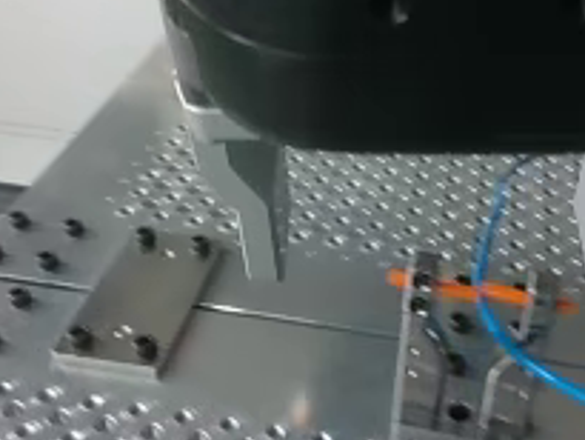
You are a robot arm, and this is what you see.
The distance from the camera to the spot at 375,232 exceeds that to the spot at 323,401 by 4 inches.
From the viewpoint of this photo, the spot at 378,387 is 15 inches away.
Measured from the camera, the spot at 569,378 is 15 inches away.
The real-world distance between the spot at 318,324 and the spot at 323,401 is approximately 2 inches.
In this image, the depth of the spot at 69,27 is roughly 68 inches.
Measured from the camera, the spot at 87,372 is 16 inches away.
